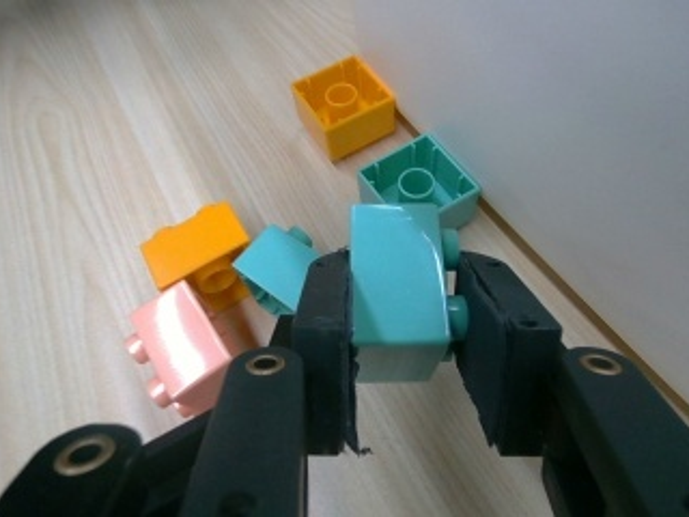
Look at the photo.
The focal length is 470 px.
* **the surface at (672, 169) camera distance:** 9.1 cm.
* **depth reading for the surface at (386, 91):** 18.4 cm.
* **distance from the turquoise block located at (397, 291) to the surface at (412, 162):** 9.2 cm.
